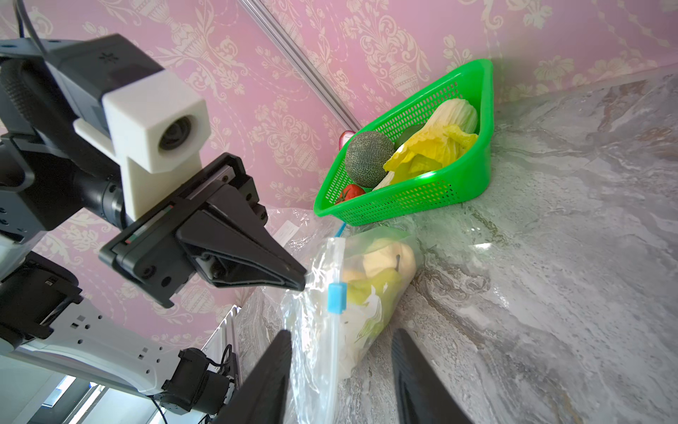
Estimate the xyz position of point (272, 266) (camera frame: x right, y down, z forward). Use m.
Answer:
(-0.043, 0.035, 0.151)

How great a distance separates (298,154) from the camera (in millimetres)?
843

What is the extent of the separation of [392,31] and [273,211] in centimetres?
51.0

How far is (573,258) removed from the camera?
0.242 metres

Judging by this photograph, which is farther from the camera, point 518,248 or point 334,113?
point 334,113

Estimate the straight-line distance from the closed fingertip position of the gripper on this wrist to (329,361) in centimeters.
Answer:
4.6

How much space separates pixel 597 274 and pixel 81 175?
0.458m

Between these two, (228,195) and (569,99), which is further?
(569,99)

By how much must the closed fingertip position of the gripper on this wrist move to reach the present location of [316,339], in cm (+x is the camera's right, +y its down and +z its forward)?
(-1.4, 2.1, 4.4)

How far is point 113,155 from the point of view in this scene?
0.111 m

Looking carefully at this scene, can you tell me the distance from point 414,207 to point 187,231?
35.4cm

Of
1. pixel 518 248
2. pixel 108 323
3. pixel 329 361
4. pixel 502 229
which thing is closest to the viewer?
pixel 329 361

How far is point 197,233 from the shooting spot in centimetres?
14.5

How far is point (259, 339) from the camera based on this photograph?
0.571 meters

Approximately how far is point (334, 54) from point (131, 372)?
79.4 centimetres

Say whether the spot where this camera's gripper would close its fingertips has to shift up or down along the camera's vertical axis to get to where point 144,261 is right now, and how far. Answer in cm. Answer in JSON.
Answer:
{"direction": "up", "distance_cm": 2.3}

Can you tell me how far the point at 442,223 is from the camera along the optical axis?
1.262 ft

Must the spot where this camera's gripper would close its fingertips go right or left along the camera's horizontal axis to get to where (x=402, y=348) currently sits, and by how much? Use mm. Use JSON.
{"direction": "right", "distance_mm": 21}

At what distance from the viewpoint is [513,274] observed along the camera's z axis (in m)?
0.272

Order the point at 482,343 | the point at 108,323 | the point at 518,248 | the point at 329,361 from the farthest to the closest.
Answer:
the point at 108,323
the point at 518,248
the point at 482,343
the point at 329,361

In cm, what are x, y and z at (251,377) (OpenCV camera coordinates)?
(-2.5, 4.6, 6.9)

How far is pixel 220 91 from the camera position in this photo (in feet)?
2.327

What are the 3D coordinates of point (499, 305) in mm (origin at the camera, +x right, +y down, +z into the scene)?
(177, 101, 263)

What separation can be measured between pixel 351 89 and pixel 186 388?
0.807m

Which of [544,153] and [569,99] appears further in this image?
[569,99]

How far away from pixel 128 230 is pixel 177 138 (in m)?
0.070

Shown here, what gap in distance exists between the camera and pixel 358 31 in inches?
22.09
